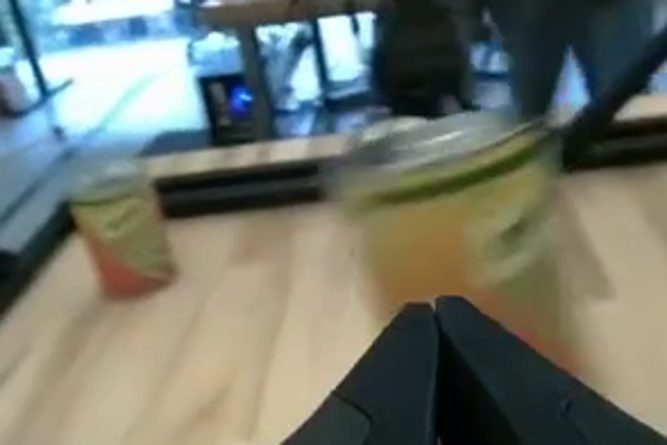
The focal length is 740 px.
Prompt: the can at (114,196), width
Measure in centimeters. Number only.
Response: 6

Prompt: Need the can at (114,196)'s length. Measure in centimeters. Number only.
Response: 11

